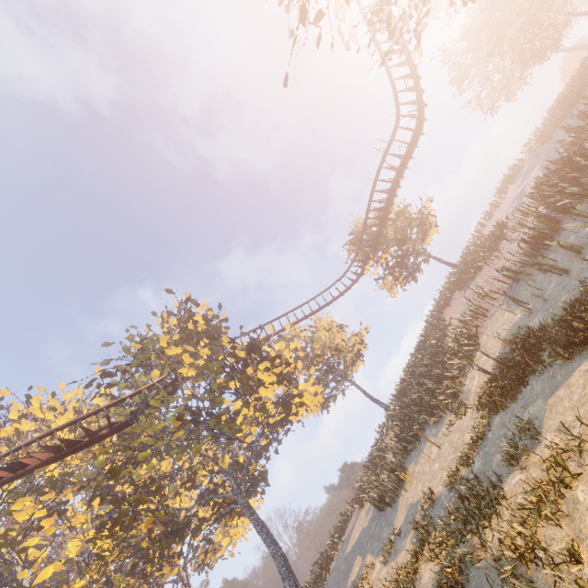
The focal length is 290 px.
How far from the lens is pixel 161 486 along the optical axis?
15.2 m

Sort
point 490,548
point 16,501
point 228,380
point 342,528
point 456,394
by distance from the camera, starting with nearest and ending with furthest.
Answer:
point 490,548 → point 456,394 → point 228,380 → point 16,501 → point 342,528

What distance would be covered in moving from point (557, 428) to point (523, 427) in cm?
81

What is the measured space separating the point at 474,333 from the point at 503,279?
3.45 m

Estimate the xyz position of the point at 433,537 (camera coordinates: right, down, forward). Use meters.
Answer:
(4.01, 7.01, 8.48)

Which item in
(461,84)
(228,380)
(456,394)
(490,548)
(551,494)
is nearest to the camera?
(551,494)

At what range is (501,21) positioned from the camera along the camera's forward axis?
29.1m

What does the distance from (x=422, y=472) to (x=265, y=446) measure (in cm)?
1274

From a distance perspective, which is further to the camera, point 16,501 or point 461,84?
point 461,84

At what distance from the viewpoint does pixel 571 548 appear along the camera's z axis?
380cm

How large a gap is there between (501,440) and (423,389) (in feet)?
45.7

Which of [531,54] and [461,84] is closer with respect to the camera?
[531,54]

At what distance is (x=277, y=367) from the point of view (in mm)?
16344

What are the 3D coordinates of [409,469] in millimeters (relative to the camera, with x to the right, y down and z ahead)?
(6054, 9238, 15438)

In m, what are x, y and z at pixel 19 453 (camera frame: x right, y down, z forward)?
(-21.66, 12.59, 23.22)

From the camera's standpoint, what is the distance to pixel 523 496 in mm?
5125

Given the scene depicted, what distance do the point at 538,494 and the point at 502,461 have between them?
1.78m

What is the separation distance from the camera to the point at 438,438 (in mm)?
13438

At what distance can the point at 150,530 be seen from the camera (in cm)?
1603

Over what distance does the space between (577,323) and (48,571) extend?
3118 centimetres

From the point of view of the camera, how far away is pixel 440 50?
44500 mm

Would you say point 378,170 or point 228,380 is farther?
point 378,170

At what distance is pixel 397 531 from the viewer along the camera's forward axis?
11.9 metres
